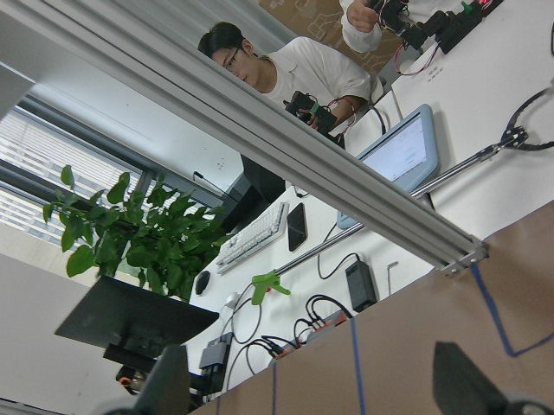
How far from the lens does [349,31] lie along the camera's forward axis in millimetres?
1390

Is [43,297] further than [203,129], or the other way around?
[43,297]

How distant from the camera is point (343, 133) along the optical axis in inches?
49.01

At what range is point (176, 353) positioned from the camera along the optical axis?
0.138 meters

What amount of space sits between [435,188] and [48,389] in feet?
7.358

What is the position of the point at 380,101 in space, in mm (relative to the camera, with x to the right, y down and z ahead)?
(290, -303, 1149)

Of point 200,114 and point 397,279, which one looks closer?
point 200,114

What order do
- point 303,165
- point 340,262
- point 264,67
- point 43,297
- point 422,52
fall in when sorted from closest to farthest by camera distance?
1. point 303,165
2. point 340,262
3. point 422,52
4. point 264,67
5. point 43,297

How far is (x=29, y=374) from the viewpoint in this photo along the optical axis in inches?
82.69

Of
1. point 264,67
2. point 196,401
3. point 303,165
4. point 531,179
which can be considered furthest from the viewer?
point 264,67

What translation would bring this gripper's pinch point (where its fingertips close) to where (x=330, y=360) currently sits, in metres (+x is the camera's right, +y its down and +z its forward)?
(0.080, 0.216, 0.557)

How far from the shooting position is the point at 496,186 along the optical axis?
0.685 metres

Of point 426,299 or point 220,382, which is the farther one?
point 220,382

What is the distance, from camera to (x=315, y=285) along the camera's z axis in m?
0.998

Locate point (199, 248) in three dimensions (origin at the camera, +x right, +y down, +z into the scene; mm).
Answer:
(-585, 304, 2973)

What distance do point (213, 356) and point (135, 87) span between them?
1021mm

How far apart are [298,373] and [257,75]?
42.15 inches

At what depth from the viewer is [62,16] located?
1.150 ft

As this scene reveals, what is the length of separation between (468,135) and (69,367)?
2.339 metres

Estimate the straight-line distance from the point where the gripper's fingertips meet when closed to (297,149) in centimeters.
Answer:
30.0

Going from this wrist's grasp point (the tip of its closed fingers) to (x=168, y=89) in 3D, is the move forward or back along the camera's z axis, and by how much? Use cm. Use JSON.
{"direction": "forward", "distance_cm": 22.9}

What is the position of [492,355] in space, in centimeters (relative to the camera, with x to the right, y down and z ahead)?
(25.7, 17.9, 48.4)

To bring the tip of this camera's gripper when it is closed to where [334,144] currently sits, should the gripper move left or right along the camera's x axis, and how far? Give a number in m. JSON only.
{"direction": "right", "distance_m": 0.051}

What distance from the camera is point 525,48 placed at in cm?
77.5

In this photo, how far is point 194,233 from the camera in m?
3.019

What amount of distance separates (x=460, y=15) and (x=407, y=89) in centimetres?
20.4

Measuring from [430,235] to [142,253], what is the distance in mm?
2692
